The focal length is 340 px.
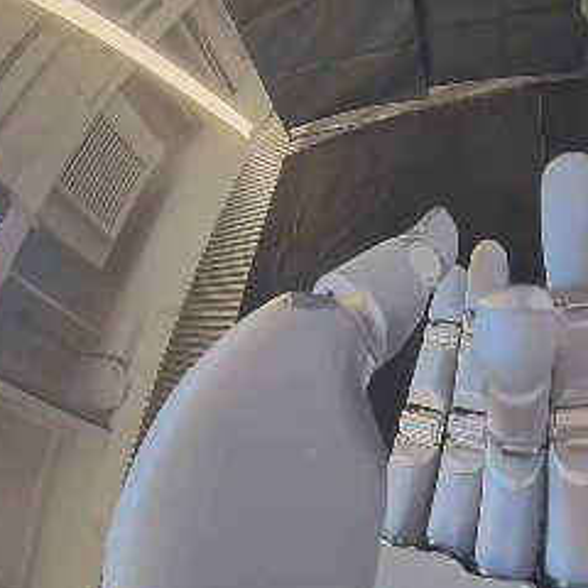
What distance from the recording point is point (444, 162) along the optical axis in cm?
97.3

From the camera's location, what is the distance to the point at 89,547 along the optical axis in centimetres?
114.6

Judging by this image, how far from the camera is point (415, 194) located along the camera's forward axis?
981mm

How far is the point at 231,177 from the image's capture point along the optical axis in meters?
1.858

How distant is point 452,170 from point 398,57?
1.494ft

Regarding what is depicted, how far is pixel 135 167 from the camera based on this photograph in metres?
1.916

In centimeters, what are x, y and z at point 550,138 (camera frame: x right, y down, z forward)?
(74.3, -41.2, 77.7)

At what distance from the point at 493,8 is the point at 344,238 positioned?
2.684 ft

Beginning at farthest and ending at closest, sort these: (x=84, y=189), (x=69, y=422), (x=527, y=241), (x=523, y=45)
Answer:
(x=84, y=189) > (x=69, y=422) > (x=523, y=45) > (x=527, y=241)

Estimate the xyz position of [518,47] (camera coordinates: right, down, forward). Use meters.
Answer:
(0.727, -0.725, 0.881)

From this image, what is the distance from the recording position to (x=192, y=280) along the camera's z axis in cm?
155.9

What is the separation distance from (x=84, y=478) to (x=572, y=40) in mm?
2379

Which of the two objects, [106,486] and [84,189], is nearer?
[106,486]

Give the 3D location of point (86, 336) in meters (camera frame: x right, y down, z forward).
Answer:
(-1.181, 0.156, 1.723)

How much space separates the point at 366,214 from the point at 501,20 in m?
0.724

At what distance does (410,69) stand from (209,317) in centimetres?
109.1

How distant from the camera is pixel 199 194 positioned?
190.9 centimetres

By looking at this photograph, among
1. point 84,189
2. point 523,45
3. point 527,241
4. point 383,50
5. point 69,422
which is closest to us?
point 527,241

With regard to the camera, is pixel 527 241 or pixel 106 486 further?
pixel 106 486

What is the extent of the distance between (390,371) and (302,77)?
108.2 cm

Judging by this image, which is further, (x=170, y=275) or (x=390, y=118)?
(x=170, y=275)

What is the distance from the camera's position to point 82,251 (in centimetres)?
169.8

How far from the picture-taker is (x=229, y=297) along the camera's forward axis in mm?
1307
